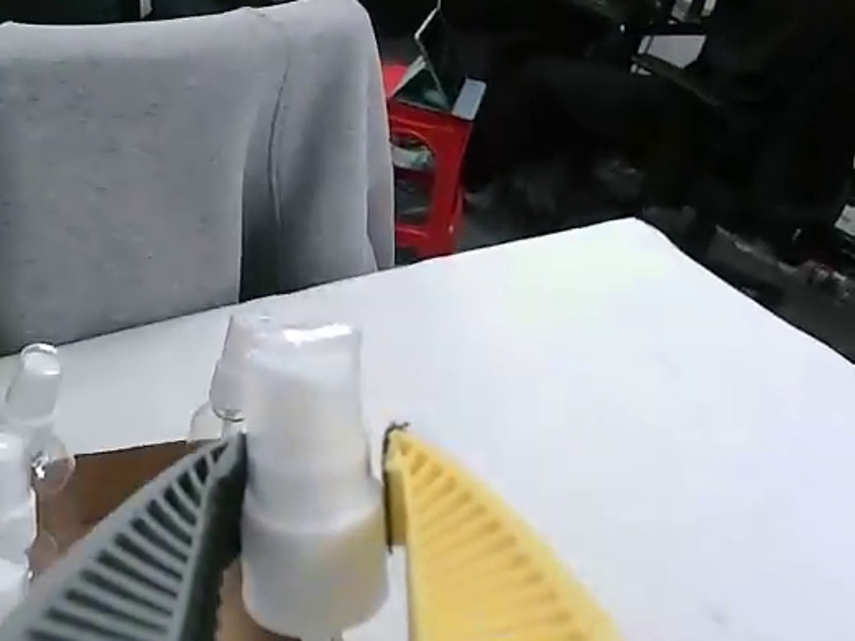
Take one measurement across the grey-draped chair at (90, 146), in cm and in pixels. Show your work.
True size ≈ 21.7 cm
Opposite edges: (84, 27), (100, 332)
Size in the image = √((100 − 84)² + (332 − 27)²) = 305 px
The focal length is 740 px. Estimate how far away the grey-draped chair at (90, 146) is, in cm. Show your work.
Depth = focal length × true size / size in the image = 740 × 21.7 / 305 = 52.6 cm
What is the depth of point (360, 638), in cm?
38.4
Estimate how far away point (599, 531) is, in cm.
44.4
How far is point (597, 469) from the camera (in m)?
0.483
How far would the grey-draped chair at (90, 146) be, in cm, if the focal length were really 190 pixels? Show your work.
Depth = focal length × true size / size in the image = 190 × 21.7 / 305 = 13.5 cm
